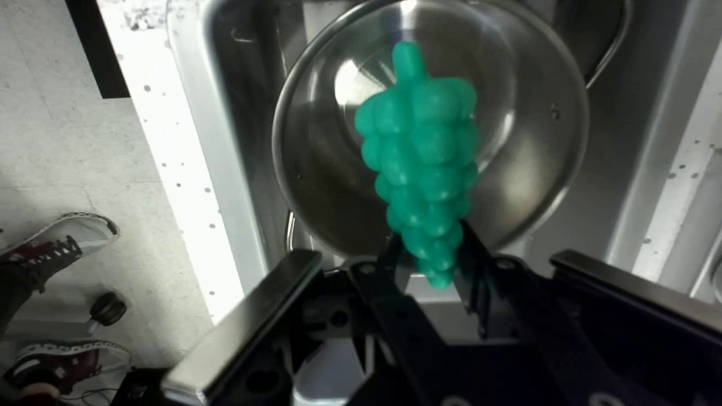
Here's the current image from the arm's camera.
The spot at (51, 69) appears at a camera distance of 697 mm.
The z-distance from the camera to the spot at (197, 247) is 192 mm.
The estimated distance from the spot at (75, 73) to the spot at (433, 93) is 792 mm.
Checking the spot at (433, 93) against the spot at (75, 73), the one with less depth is the spot at (433, 93).
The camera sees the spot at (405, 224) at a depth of 139 mm.
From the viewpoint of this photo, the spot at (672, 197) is 179 mm away.
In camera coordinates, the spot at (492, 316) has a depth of 118 mm.
